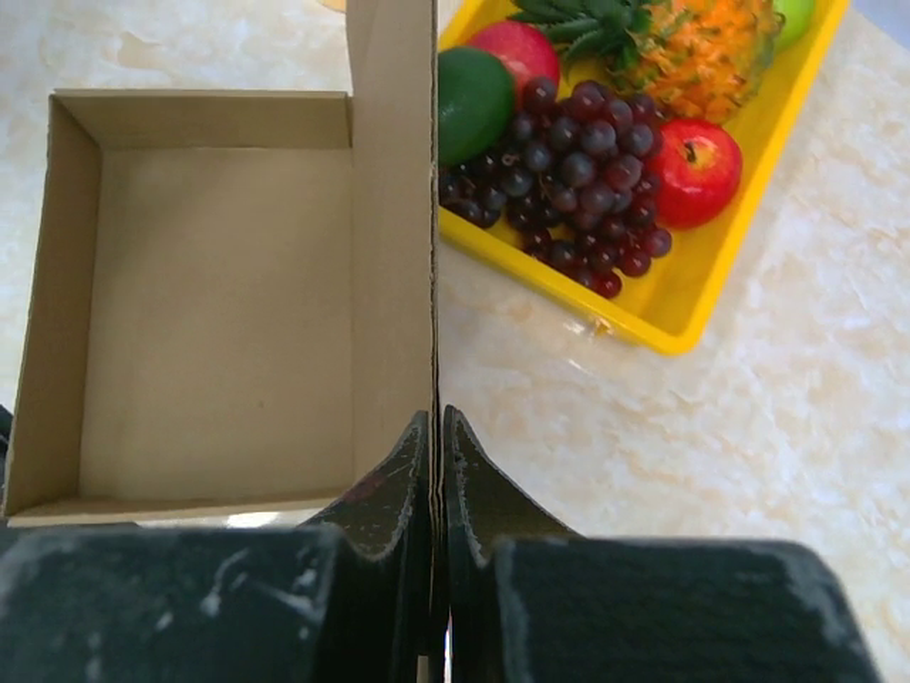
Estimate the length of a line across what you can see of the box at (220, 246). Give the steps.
True span ≈ 26.4 cm
Edges: (220, 93), (220, 514)
Span in pixels = 514 − 93 = 421 px
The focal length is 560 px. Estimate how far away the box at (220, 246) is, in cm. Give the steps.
Depth = focal length × true span / span in pixels = 560 × 26.4 / 421 = 35.1 cm
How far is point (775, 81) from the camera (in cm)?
42.4
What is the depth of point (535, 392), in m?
0.401
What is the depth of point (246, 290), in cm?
38.2
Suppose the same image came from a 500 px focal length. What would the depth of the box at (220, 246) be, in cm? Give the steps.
Depth = focal length × true span / span in pixels = 500 × 26.4 / 421 = 31.4 cm
